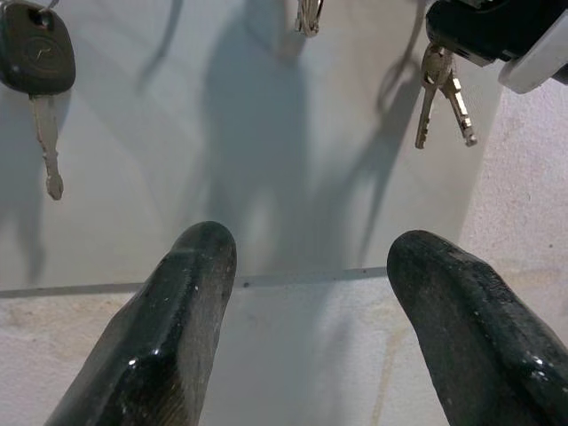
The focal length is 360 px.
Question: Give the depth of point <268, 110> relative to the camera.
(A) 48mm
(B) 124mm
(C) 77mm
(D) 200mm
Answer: (D) 200mm

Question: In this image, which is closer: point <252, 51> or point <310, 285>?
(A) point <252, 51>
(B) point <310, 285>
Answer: (A) point <252, 51>

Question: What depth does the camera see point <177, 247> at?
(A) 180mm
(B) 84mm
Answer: (B) 84mm

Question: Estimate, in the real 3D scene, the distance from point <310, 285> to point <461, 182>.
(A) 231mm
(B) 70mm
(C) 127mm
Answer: (C) 127mm

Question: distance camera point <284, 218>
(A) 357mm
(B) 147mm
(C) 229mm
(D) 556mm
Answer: (C) 229mm

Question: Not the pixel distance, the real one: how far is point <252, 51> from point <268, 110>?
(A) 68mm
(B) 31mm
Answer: (B) 31mm

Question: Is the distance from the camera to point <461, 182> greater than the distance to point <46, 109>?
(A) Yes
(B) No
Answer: (A) Yes

